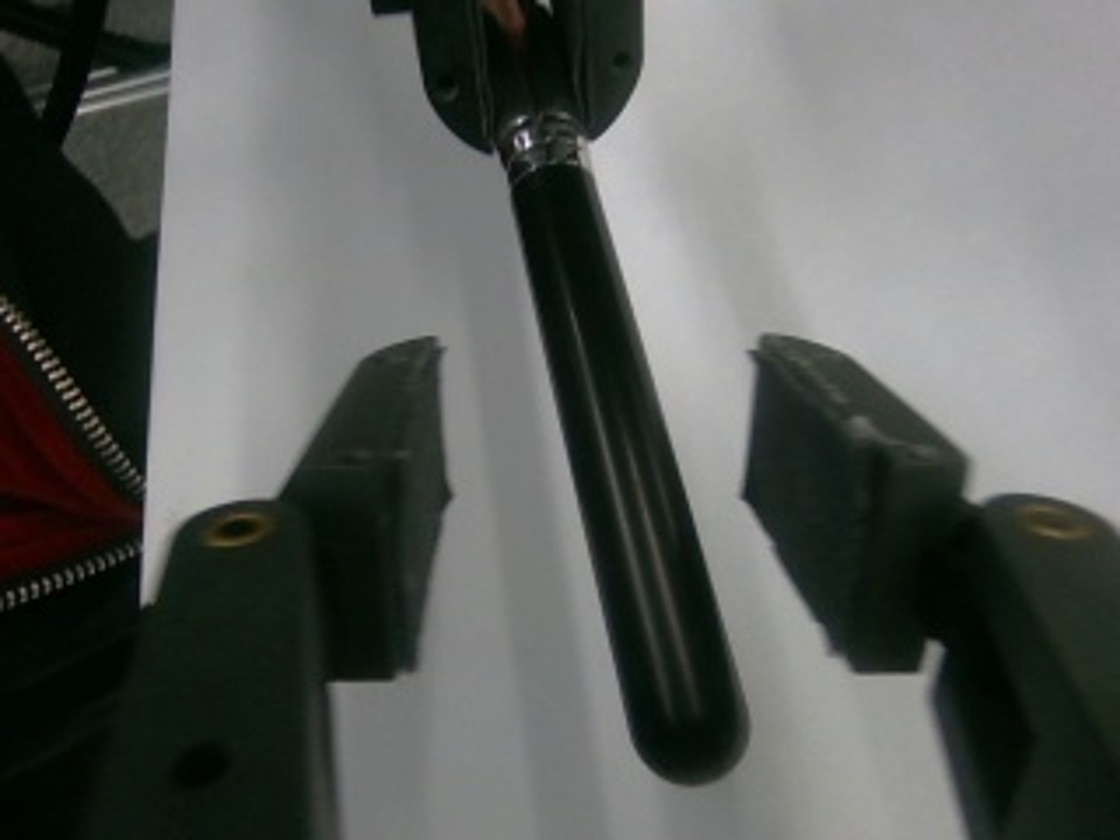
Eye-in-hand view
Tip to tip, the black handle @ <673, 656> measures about 7.4 centimeters.
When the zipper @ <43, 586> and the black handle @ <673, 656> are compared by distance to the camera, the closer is the black handle.
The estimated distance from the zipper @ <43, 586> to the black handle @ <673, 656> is 15.5 centimeters.
